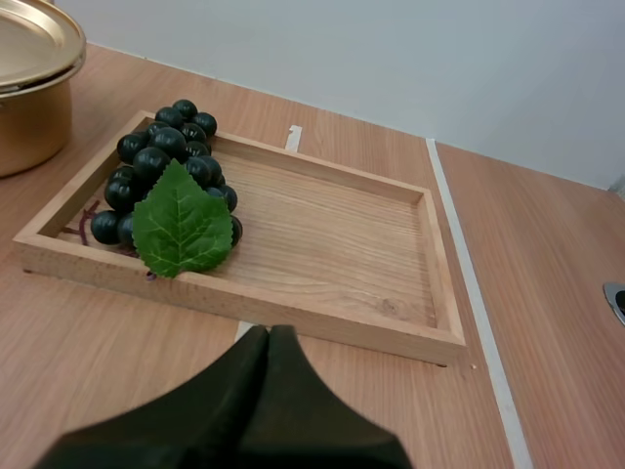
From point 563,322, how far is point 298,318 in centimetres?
22.2

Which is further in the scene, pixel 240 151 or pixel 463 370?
pixel 240 151

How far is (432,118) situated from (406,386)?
13.32 inches

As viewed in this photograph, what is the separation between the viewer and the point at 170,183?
20.0 centimetres

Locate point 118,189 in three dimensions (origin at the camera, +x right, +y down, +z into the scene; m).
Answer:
(-0.111, -0.028, 0.213)

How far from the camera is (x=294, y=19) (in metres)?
0.393

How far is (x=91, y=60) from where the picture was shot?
1.309ft

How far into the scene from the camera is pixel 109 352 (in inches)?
7.59

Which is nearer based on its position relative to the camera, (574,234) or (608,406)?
(608,406)

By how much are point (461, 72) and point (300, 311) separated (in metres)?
0.345

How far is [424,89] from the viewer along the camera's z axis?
431 mm

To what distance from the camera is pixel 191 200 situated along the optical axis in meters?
0.206

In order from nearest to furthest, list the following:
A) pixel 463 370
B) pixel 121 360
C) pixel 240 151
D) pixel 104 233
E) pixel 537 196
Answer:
pixel 121 360
pixel 104 233
pixel 463 370
pixel 240 151
pixel 537 196

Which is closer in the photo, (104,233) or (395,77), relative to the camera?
(104,233)

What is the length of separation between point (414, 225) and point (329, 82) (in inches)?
8.39

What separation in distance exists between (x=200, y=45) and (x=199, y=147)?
22.4cm

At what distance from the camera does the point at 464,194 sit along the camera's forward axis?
398 mm

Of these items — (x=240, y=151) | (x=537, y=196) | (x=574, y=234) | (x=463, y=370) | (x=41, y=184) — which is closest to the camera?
(x=463, y=370)

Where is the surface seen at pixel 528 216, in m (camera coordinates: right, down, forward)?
(0.228, -0.023, 0.400)

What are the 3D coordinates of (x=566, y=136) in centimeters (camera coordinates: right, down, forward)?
(30.6, -12.4, 45.5)

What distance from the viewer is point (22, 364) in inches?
7.04

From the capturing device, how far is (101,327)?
201 mm

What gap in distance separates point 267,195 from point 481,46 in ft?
0.948
